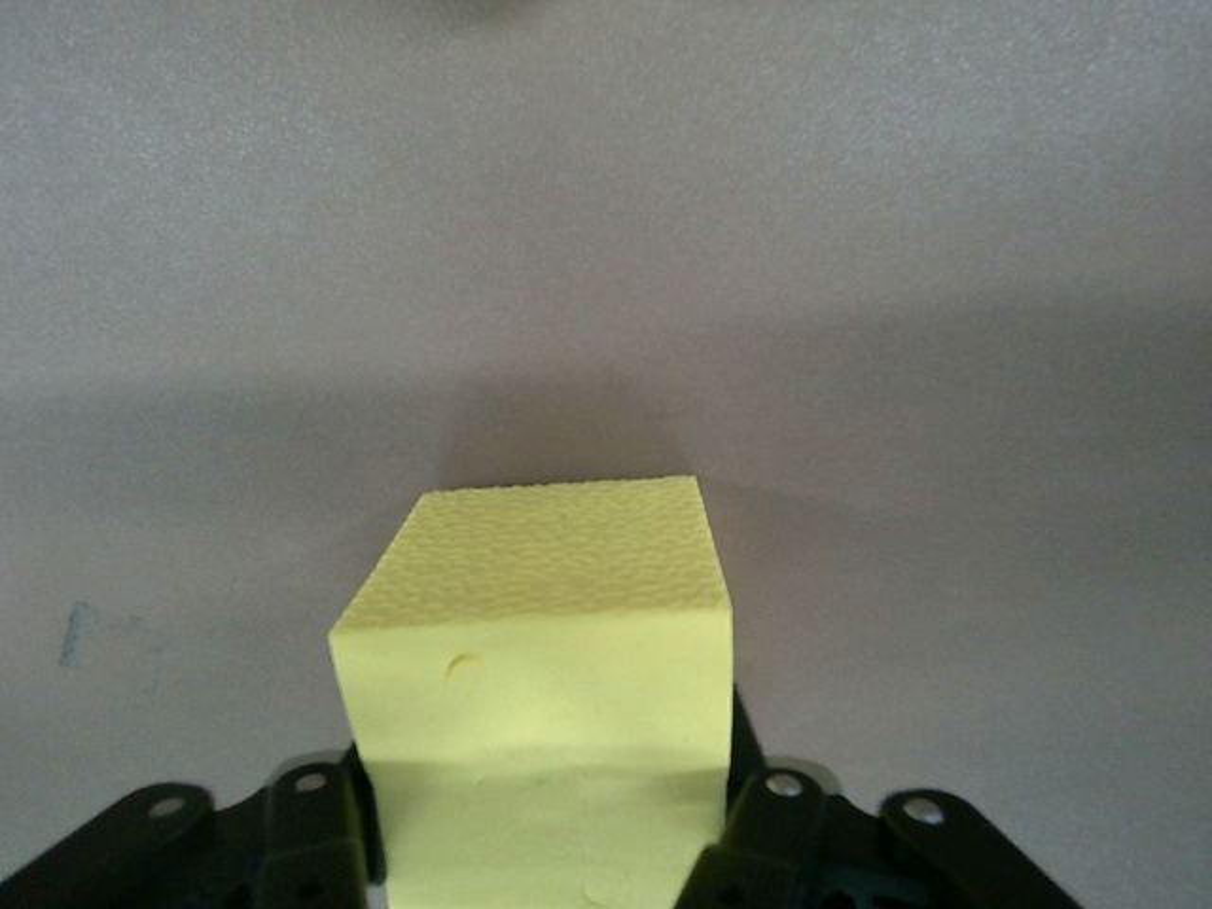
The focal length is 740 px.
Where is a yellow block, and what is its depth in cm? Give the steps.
Location: (533, 648)
Edges: (349, 711), (729, 689)
Size in the image = √((729 − 349)² + (711 − 689)²) = 381 px
Actual size ≈ 5.8 cm
Distance from the camera = focal length × actual size / size in the image = 740 × 5.8 / 381 = 11.3 cm
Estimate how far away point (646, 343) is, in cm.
15.5
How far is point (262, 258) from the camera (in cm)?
15.2
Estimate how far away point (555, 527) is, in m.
0.138
